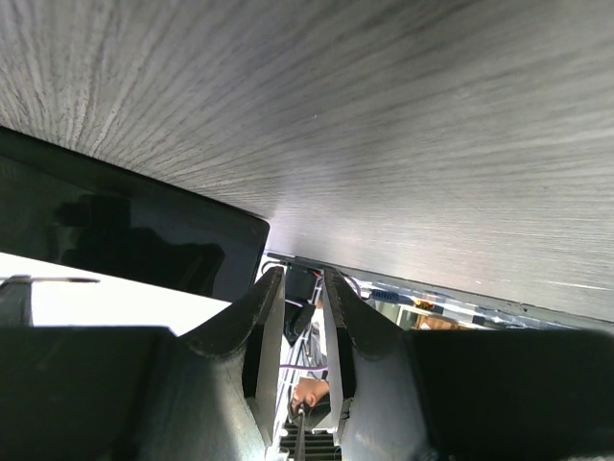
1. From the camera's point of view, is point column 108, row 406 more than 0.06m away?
no
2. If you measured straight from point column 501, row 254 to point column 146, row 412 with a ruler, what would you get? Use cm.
13.7cm
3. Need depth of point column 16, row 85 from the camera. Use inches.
3.7in
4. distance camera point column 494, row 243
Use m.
0.124m
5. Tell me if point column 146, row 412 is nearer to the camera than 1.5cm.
no
